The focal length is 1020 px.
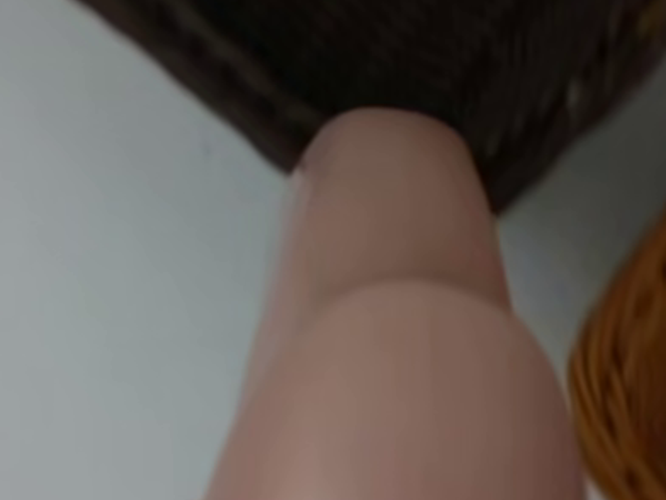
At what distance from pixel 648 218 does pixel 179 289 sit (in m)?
0.152

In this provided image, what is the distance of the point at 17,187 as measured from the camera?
329 mm

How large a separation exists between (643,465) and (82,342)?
0.566 feet

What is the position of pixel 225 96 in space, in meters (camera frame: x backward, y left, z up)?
(-0.249, 0.026, 0.037)

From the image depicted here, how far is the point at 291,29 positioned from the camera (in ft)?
1.046

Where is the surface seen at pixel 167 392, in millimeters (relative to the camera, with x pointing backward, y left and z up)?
(-323, 52, -45)

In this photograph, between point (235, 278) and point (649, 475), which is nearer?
point (649, 475)

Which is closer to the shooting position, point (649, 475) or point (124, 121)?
point (649, 475)

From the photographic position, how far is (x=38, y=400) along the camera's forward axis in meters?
0.322

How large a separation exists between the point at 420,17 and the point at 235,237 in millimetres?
89

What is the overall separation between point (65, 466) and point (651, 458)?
17.6 cm

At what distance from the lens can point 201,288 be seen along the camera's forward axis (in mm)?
327

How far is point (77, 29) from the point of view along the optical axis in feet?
1.097

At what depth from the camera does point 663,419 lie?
0.916ft

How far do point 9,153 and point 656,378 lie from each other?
0.209 metres

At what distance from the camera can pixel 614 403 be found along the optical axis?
26.5cm

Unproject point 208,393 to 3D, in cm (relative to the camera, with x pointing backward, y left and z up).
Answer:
(-32.3, 4.0, -4.6)

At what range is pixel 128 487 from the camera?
319 mm

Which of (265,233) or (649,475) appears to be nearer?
(649,475)

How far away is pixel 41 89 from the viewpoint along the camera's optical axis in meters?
0.333
